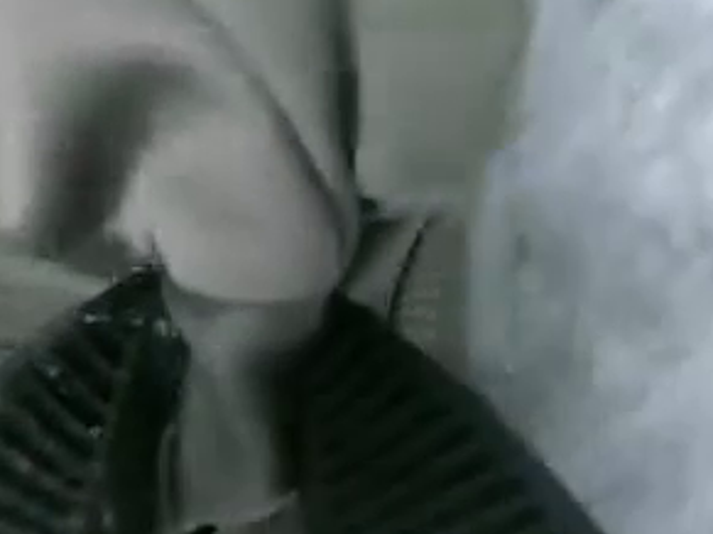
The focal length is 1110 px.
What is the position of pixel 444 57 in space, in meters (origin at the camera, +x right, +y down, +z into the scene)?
(0.009, -0.022, 0.115)

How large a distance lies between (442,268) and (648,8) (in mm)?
36

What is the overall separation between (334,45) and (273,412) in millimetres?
41

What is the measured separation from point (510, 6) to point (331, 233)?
3.1cm

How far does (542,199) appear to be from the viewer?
0.413 feet

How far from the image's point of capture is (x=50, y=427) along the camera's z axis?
0.102 m

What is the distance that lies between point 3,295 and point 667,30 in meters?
0.082

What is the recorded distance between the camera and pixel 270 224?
0.398 ft

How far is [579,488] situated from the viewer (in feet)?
0.492

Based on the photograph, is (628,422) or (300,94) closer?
(300,94)

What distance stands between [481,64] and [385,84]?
1.0 cm

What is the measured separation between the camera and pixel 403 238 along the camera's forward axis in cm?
12.7

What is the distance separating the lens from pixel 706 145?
0.122 meters

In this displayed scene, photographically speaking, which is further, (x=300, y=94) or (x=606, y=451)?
(x=606, y=451)

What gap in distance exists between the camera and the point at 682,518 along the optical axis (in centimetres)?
15.3

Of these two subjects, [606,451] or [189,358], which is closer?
[189,358]

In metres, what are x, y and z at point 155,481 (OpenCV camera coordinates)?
(-0.021, 0.022, 0.117)

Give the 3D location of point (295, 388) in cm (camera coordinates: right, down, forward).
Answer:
(-0.7, 1.3, 11.9)

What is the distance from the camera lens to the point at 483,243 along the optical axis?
0.419ft

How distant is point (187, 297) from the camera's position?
0.125 metres

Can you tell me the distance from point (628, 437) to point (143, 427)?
0.064 m
